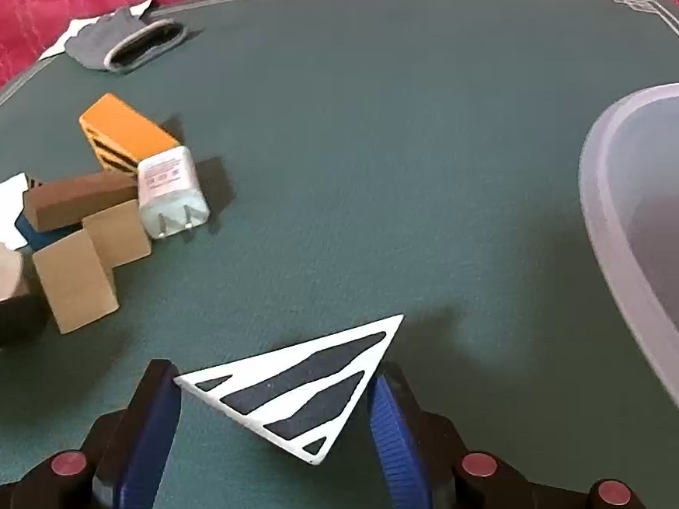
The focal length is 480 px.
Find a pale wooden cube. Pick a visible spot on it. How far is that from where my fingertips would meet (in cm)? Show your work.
Where the fingertips would meet: pixel (274, 378), depth: about 12.9 cm
Pale wooden cube: pixel (116, 230), depth: about 21.8 cm
Forward = object depth - fingertip depth = 21.8 - 12.9 = 8.9 cm
Right of the fingertips: about -7.4 cm
Down from the fingertips: about -4.4 cm
Distance = sqrt(forward^2 + right^2 + down^2) = sqrt(8.9^2 + (-7.4)^2 + (-4.4)^2) = 12.4 cm
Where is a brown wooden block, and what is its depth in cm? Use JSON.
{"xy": [77, 286], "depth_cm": 19.7}
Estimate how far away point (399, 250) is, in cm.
18.6
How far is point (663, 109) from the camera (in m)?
0.163
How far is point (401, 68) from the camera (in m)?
0.293
